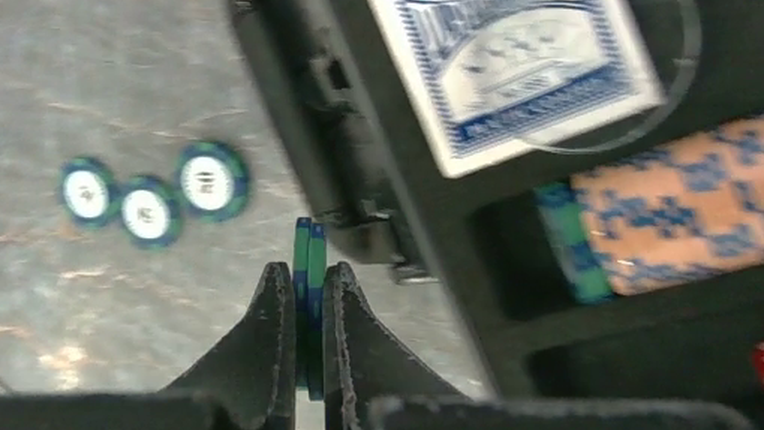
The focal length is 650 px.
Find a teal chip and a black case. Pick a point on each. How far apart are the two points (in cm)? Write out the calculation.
Teal chip: at (149, 198), depth ≈ 33.6 cm
Black case: at (661, 342), depth ≈ 21.9 cm
Gap in the image plane ≈ 21.0 cm
Depth gap = 33.6 - 21.9 = 11.7 cm
Distance = √(gap in the image plane² + depth gap²) = √(21.0² + 11.7²) = 24.0 cm
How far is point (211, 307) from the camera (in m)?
0.338
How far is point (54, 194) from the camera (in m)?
0.368
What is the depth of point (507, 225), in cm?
21.8
